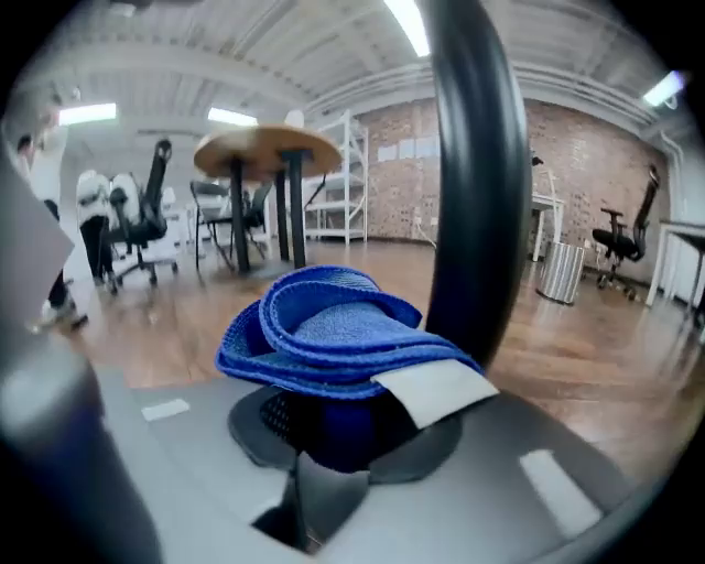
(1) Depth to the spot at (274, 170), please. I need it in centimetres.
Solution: Roughly 103.2 cm.
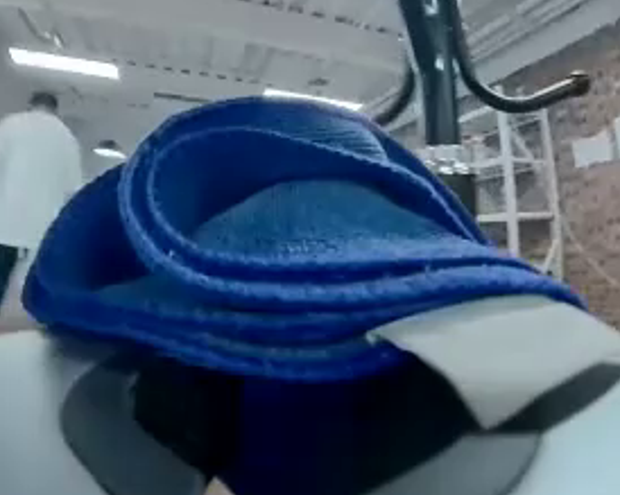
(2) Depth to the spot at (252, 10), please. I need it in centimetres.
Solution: Roughly 246.9 cm.
